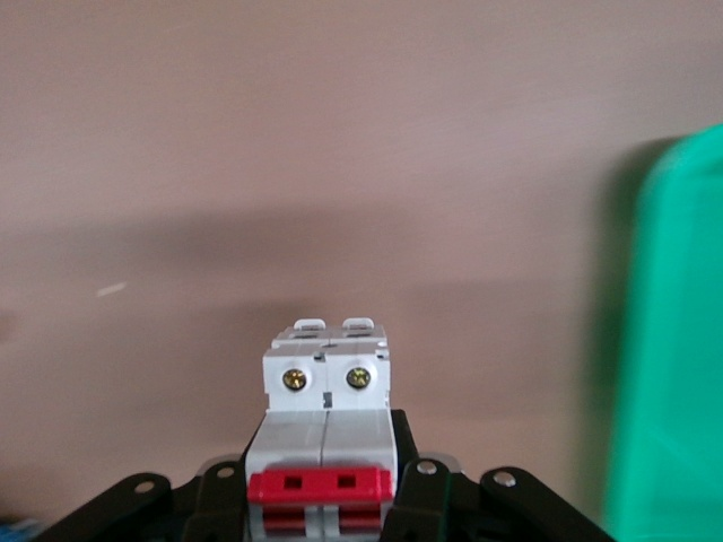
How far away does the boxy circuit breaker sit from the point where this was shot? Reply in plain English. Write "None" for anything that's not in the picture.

The distance from the camera to the boxy circuit breaker is 11.8 cm.

